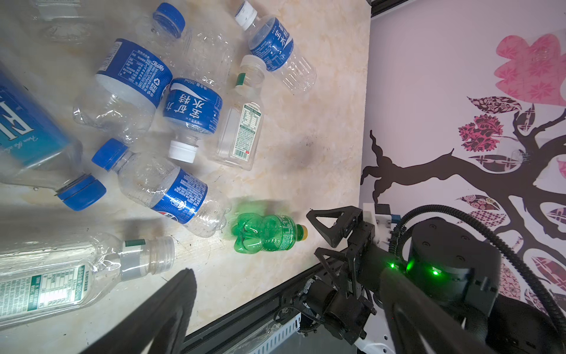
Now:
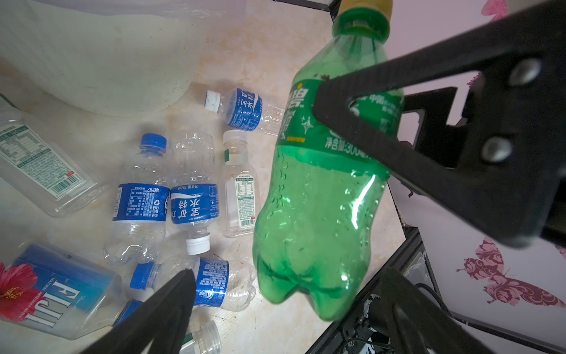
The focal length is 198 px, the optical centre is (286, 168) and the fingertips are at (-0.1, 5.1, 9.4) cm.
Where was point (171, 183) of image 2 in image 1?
[176, 72]
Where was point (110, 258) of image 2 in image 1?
[78, 117]
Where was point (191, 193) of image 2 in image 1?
[197, 93]
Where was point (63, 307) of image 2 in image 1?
[4, 138]
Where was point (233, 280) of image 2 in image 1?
[206, 207]
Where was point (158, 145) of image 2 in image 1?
[176, 23]
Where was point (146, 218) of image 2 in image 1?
[141, 91]
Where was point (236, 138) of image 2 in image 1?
[256, 66]
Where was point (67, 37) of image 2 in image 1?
out of view
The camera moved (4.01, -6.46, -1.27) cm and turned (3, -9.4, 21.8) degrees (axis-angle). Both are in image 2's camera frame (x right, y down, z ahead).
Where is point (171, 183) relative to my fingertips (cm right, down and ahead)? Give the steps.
In image 1: (176, 72)
Lens distortion: small, but non-square pixels can throw off triangulation
Depth ≈ 27.1 cm
Right of the camera ≈ -15.8 cm
Down from the camera ≈ 1.9 cm
Offset = (right, down, depth) − fingertips = (-15.8, 1.9, 27.1) − (-0.1, 5.1, 9.4) = (-15.7, -3.2, 17.7) cm
Would closing now pinch that exact spot? no
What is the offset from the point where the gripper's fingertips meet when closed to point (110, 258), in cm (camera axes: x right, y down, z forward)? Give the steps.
In image 1: (78, 117)
Lens distortion: small, but non-square pixels can throw off triangulation
Depth ≈ 22.4 cm
Right of the camera ≈ -20.0 cm
Down from the camera ≈ 9.6 cm
Offset = (right, down, depth) − fingertips = (-20.0, 9.6, 22.4) − (-0.1, 5.1, 9.4) = (-19.9, 4.5, 13.0) cm
Would closing now pinch that exact spot? no
